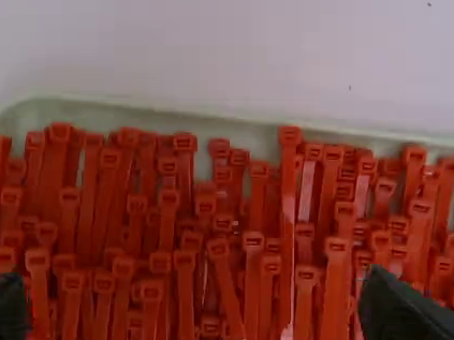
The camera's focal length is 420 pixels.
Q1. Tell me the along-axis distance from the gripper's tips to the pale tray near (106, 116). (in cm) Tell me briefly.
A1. Approx. 11.0cm.

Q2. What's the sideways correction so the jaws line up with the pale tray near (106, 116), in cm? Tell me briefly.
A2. Close to 4.0cm to the left.

